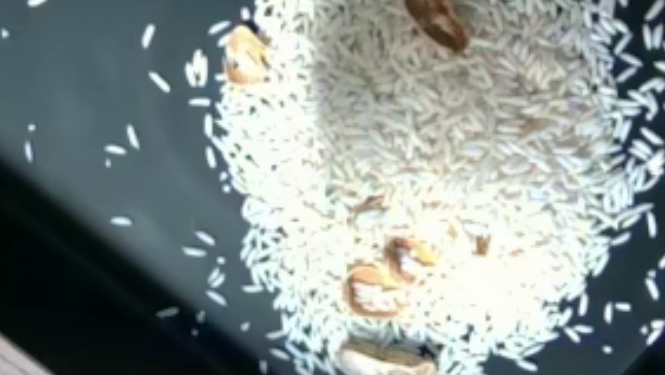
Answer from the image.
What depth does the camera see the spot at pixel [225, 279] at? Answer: 22.1 centimetres
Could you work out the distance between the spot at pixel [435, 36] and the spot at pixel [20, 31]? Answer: 11.4 centimetres
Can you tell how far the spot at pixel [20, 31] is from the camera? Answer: 21.0 centimetres
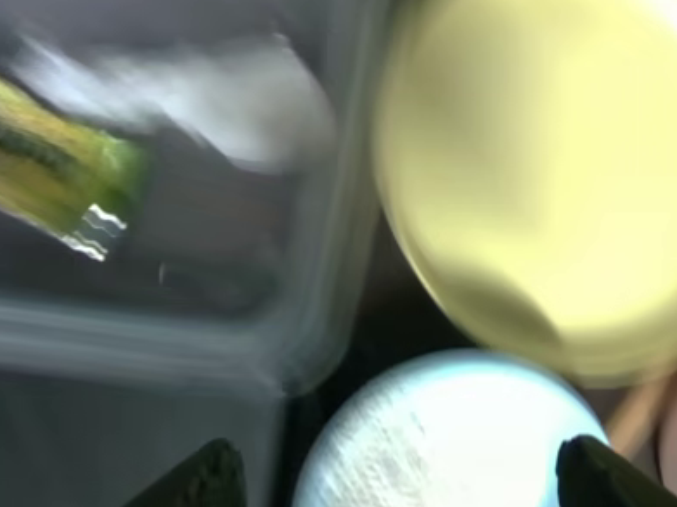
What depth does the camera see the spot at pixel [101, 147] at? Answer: 22.4 centimetres
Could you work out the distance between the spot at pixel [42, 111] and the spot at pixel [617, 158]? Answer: 23.5 centimetres
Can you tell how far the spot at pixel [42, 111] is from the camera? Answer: 22.2 centimetres
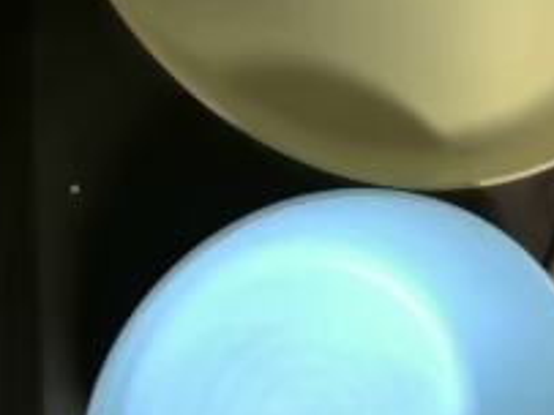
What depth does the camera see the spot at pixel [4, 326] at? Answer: 21.3 centimetres
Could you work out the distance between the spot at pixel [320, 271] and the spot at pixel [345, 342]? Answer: 2.0 centimetres
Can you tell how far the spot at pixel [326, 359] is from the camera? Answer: 23.3 centimetres
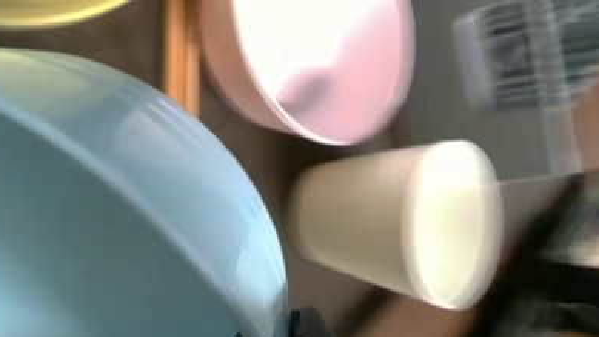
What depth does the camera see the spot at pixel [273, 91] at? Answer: 27.1 centimetres
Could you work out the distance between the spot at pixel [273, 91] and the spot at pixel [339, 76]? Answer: 4.4 centimetres
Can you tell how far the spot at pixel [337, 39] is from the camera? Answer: 29.4 centimetres
